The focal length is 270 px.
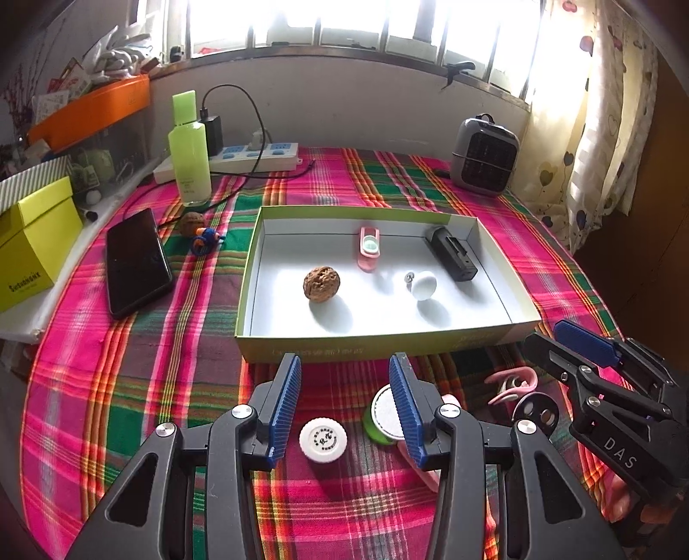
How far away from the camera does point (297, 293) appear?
219mm

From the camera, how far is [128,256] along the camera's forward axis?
214 mm

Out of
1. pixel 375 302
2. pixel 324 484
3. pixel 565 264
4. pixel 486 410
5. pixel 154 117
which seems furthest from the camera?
pixel 154 117

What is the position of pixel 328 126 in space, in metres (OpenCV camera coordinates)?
(-0.035, -0.365, 0.502)

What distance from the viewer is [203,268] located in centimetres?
22.7

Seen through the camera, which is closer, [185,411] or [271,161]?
[185,411]

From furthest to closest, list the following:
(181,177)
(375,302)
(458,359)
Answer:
(181,177) → (375,302) → (458,359)

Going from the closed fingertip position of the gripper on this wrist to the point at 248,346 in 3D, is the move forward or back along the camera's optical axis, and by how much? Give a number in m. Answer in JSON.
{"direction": "forward", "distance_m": 0.024}

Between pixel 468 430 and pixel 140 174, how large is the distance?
0.624m

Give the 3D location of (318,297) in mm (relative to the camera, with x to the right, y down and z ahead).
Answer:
(-20, 4, 202)

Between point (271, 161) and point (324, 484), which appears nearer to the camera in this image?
point (324, 484)

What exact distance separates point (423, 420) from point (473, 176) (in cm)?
43.9

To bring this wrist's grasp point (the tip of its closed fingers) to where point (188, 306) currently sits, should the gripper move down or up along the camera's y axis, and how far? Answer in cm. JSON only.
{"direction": "up", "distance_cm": 2.3}

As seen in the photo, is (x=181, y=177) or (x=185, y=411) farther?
(x=181, y=177)

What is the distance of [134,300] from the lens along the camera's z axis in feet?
0.608

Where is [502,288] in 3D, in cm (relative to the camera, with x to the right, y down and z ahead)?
(16.2, -0.4, 23.8)

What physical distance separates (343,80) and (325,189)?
31.4 centimetres

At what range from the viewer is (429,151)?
1.865 ft

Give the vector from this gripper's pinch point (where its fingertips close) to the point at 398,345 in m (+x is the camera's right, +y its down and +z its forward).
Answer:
(0.037, 0.001, 0.043)

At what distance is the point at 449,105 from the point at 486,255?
18.42 inches

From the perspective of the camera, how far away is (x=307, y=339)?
6.03 inches

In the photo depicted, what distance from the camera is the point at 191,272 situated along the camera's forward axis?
22.6 centimetres

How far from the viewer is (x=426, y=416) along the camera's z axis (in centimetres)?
7.5

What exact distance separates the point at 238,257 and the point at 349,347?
147 mm

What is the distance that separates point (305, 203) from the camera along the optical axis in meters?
0.308

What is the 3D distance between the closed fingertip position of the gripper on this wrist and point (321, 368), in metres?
0.054

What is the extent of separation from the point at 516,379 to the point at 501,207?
0.347 meters
